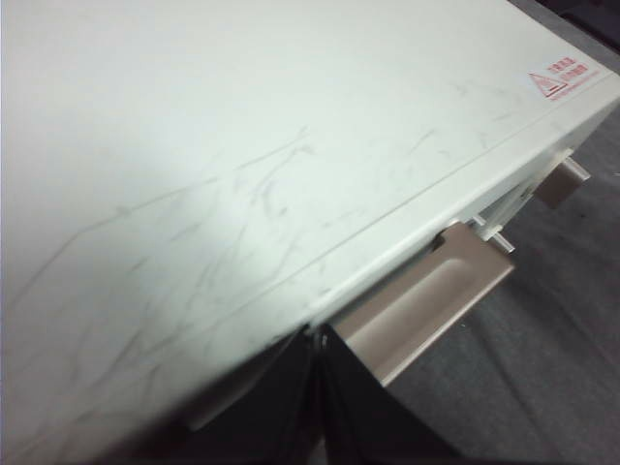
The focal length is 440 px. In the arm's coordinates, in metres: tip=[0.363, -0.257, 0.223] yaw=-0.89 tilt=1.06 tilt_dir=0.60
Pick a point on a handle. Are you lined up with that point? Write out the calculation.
Handle: at (425, 305)
Where the gripper would land if lowered straight down: (316, 321)
Error right in the image ≈ 0.037 m
Error up in the image ≈ 0.011 m
Image right, in the arm's axes = (cos(yaw), sin(yaw)) = (cos(-0.89), sin(-0.89)) = (0.629, -0.777)
Image up, in the arm's axes = (-sin(yaw), cos(yaw)) = (0.777, 0.629)
Move = error right × image right + error up × image up = 0.037 × (0.629, -0.777) + 0.011 × (0.777, 0.629) = (0.032, -0.022) m
Target = tip + move = (0.363, -0.257) + (0.032, -0.022) = (0.395, -0.279) m
Distance to move = √(0.032² + (-0.022)²) = 0.039 m
Lined up (within 0.02 m)? 0.039 ≥ 0.02, so no
